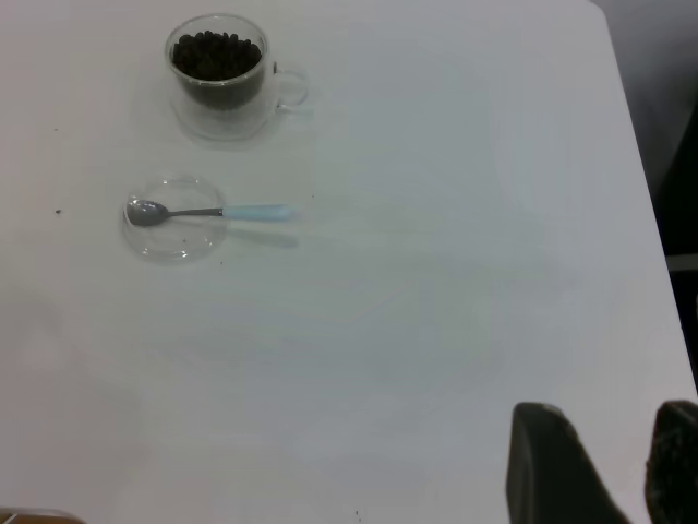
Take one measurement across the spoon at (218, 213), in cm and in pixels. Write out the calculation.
Real span ≈ 13.6 cm
Opposite edges: (127, 213), (291, 213)
Span in pixels = 291 − 127 = 164 px
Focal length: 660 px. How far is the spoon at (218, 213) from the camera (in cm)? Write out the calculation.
Depth = focal length × real span / span in pixels = 660 × 13.6 / 164 = 54.7 cm
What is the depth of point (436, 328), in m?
0.518
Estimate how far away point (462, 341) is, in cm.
51.2
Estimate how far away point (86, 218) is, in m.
0.560
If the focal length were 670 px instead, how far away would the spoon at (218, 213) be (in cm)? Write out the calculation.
Depth = focal length × real span / span in pixels = 670 × 13.6 / 164 = 55.6 cm
